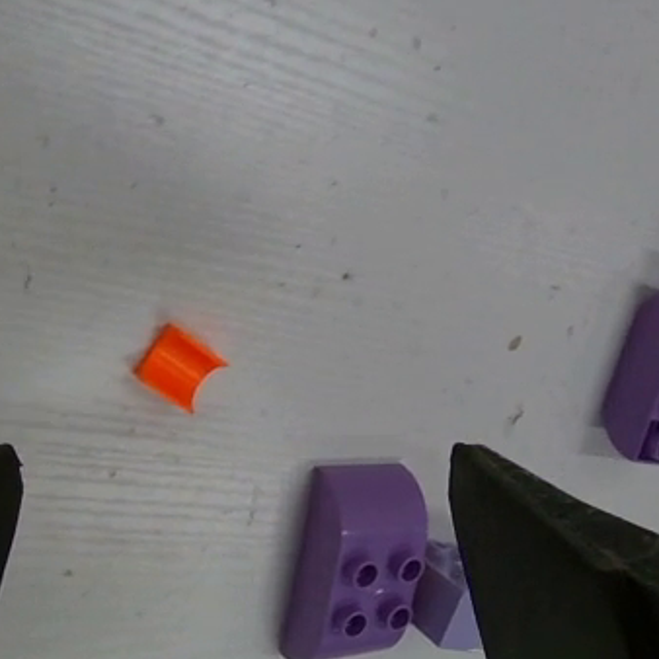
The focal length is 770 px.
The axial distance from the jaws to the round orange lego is 3.9 centimeters.
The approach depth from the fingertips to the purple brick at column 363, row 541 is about 1.7 centimeters.
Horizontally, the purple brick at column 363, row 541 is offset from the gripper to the right.
